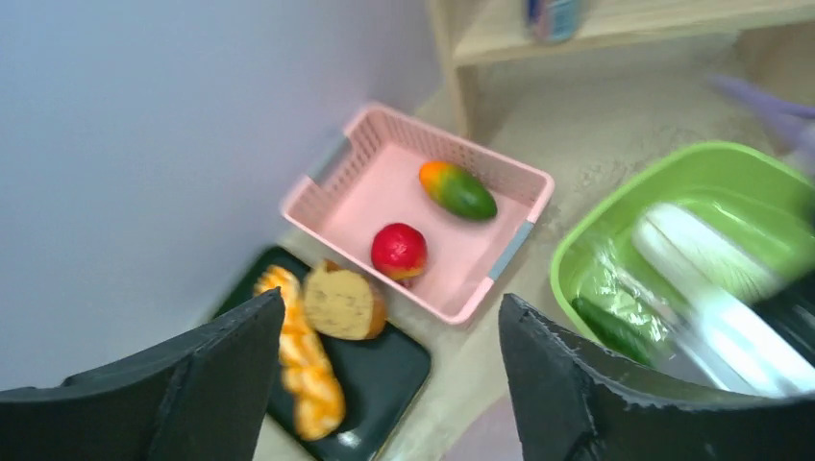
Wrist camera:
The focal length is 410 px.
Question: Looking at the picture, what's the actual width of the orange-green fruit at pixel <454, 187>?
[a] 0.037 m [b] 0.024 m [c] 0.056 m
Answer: [c]

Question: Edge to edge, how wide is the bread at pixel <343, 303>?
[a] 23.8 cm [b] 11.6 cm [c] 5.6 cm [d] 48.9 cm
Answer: [b]

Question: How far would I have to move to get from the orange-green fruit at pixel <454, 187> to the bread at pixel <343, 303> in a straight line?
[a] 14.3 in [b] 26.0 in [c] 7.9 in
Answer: [c]

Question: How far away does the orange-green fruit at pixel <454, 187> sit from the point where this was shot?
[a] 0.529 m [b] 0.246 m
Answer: [a]

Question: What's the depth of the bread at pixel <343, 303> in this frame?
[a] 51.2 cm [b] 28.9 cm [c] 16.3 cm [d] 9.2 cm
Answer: [a]

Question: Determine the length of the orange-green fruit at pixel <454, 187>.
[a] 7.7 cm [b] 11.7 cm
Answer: [b]

